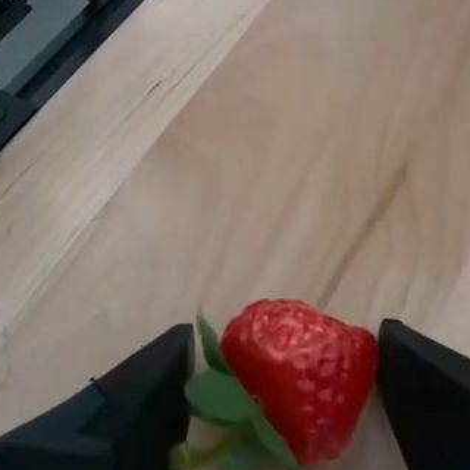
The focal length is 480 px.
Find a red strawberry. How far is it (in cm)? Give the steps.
Location: (300, 356)
Edge pixels: (262, 300), (354, 424)
Size in pixels = √((354 − 262)² + (424 − 300)²) = 154 px
Actual size ≈ 2.8 cm
Depth = focal length × actual size / size in pixels = 480 × 2.8 / 154 = 8.7 cm
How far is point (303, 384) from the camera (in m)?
0.084
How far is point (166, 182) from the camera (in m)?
0.136
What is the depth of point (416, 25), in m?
0.152
